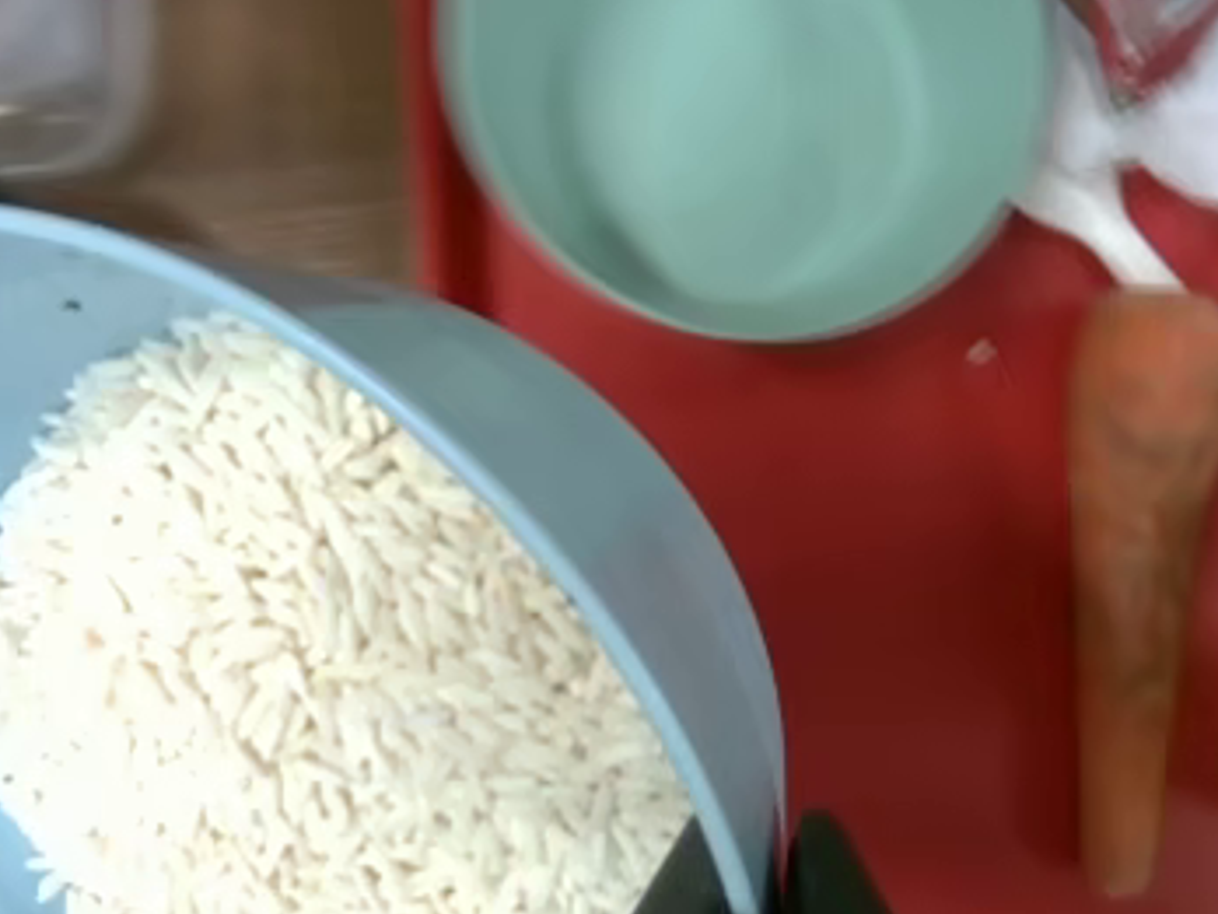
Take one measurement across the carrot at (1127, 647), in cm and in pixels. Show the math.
Actual size: about 14.3 cm
Opposite edges: (1105, 890), (1160, 294)
Size in pixels = sqrt((1160 - 1105)^2 + (890 - 294)^2) = 599 px
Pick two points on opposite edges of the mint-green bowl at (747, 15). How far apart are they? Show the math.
Actual size: about 11.9 cm
Opposite edges: (446, 84), (1044, 84)
Size in pixels = 1044 - 446 = 598 px
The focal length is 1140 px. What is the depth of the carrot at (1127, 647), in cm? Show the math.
Distance = focal length * actual size / size in pixels = 1140 * 14.3 / 599 = 27.2 cm
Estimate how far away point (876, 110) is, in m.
0.265
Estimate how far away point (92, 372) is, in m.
0.116
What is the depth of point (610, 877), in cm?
11.7
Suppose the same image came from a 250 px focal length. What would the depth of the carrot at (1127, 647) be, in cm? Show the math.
Distance = focal length * actual size / size in pixels = 250 * 14.3 / 599 = 6.0 cm
